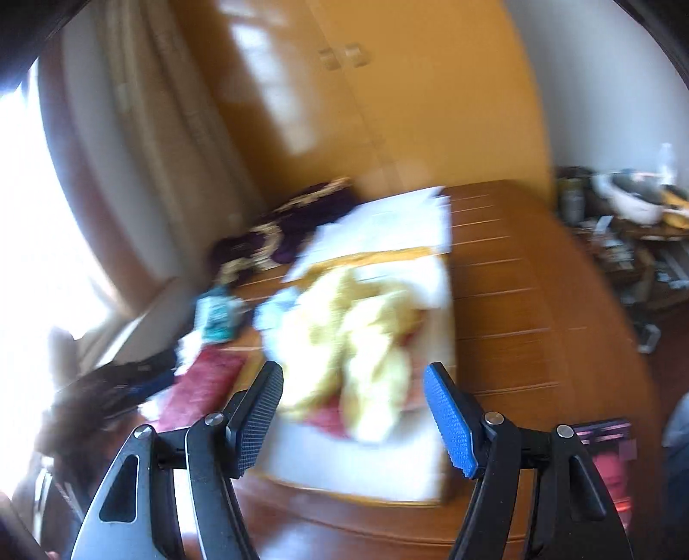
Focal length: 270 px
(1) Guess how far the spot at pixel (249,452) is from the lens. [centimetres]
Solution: Close to 7.1 centimetres.
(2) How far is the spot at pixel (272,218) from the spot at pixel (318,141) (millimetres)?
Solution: I get 241 millimetres.
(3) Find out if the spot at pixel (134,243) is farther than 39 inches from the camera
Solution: no
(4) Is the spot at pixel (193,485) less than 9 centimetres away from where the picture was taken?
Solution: yes
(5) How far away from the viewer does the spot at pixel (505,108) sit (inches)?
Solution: 17.0 inches.
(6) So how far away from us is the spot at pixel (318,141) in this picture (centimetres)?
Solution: The depth is 61.3 centimetres.
